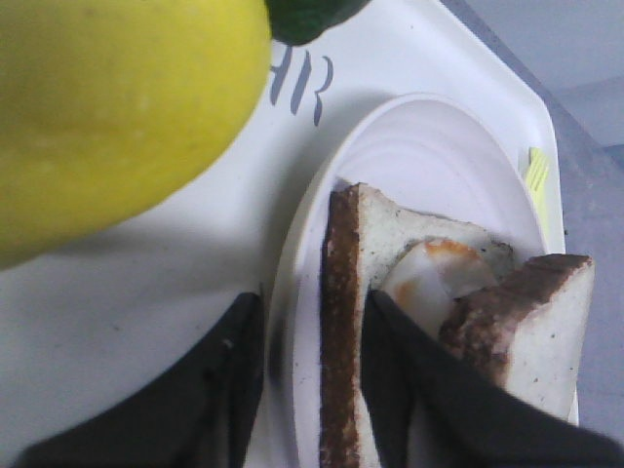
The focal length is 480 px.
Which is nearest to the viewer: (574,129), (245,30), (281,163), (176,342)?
(245,30)

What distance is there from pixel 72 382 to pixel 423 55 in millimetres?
214

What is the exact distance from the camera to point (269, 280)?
161mm

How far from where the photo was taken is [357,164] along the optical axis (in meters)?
0.191

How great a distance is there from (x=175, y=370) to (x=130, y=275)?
5.4 cm

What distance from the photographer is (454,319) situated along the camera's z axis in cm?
14.1

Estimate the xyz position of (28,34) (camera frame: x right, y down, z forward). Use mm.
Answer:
(-36, -23, 62)

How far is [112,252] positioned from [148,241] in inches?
0.40

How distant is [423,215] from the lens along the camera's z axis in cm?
18.9

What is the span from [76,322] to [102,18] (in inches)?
3.06

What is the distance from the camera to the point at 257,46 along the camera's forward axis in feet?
0.295

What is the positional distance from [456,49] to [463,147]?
0.250ft

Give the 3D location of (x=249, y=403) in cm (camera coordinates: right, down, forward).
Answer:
(-1.3, 4.0, 10.1)

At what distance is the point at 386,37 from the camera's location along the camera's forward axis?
0.739ft

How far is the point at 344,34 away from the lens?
203 mm

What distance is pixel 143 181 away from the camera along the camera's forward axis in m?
0.080

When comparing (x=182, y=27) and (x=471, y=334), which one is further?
(x=471, y=334)

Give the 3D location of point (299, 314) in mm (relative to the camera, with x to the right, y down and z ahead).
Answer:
(-4, 34, 158)

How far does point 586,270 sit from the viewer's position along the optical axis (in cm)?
19.8

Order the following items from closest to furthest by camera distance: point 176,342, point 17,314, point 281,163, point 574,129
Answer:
point 17,314 → point 176,342 → point 281,163 → point 574,129

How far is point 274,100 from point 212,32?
9.3 centimetres

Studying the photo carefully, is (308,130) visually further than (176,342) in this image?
Yes
